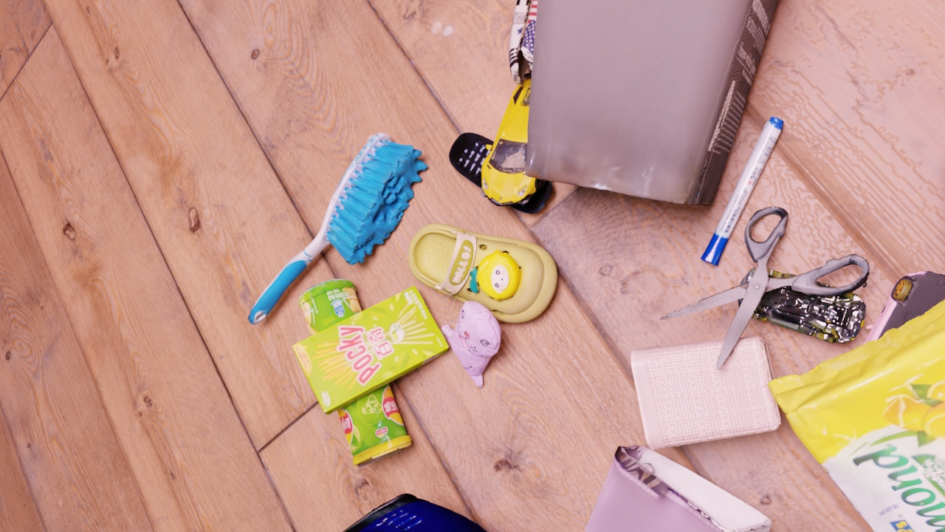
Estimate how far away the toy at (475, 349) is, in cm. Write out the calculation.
Endpoints: (442, 326), (483, 385)
Actual size ≈ 7.9 cm
Size in pixels = sqrt((483 - 442)^2 + (385 - 326)^2) = 72 px
Focal length ≈ 680 px
Depth = focal length * actual size / size in pixels = 680 * 7.9 / 72 = 74.6 cm
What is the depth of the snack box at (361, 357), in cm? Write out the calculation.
Endpoints: (308, 381), (434, 318)
Actual size ≈ 16.0 cm
Size in pixels = sqrt((434 - 308)^2 + (381 - 318)^2) = 141 px
Depth = focal length * actual size / size in pixels = 680 * 16.0 / 141 = 77.2 cm
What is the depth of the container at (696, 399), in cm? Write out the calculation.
Endpoints: (637, 399), (771, 378)
Actual size ≈ 12.3 cm
Size in pixels = sqrt((771 - 637)^2 + (399 - 378)^2) = 136 px
Depth = focal length * actual size / size in pixels = 680 * 12.3 / 136 = 61.5 cm
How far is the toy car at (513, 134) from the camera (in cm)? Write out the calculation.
Endpoints: (515, 88), (531, 196)
Actual size ≈ 11.5 cm
Size in pixels = sqrt((531 - 515)^2 + (196 - 88)^2) = 109 px
Depth = focal length * actual size / size in pixels = 680 * 11.5 / 109 = 71.7 cm
